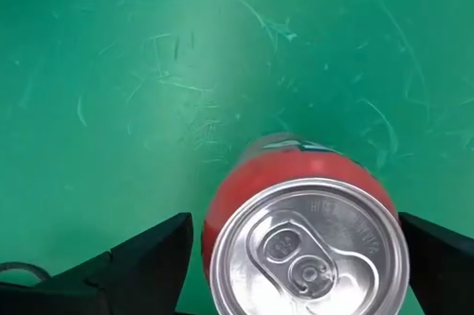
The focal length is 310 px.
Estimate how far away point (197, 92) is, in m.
0.199
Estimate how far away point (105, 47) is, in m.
0.191
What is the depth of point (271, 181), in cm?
9.0
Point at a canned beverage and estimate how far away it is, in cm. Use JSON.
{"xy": [306, 258], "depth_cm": 9.4}
